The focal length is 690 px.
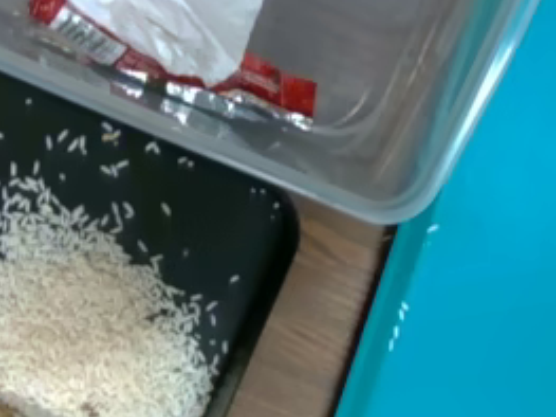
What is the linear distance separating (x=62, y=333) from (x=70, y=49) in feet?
0.47

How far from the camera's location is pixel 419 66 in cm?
32.5

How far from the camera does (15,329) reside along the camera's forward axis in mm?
356

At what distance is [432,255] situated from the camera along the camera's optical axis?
33.9 cm

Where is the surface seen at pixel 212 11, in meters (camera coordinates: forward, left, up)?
(0.289, 0.027, 0.081)

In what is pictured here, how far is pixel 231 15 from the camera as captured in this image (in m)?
0.29

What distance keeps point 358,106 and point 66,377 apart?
202 mm

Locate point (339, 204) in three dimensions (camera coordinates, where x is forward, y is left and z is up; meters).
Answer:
(0.240, -0.022, 0.001)

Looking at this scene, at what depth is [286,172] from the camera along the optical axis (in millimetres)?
241

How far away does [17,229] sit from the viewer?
34.9 cm

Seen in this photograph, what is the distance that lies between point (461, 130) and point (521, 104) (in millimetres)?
114

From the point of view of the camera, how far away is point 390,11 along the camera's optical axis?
0.33 metres

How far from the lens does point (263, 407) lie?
1.176ft

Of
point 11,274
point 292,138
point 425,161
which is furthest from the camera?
point 11,274

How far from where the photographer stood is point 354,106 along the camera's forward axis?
1.086 feet

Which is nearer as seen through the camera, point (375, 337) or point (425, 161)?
point (425, 161)

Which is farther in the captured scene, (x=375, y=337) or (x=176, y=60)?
(x=375, y=337)

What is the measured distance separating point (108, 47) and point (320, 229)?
0.13 m

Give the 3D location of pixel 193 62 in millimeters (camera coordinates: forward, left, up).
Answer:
(291, 35, 61)

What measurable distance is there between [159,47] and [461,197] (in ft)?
0.52

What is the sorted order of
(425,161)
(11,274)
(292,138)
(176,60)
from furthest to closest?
(11,274), (292,138), (176,60), (425,161)

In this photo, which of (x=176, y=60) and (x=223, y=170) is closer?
(x=176, y=60)

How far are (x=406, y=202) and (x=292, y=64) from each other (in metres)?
0.12
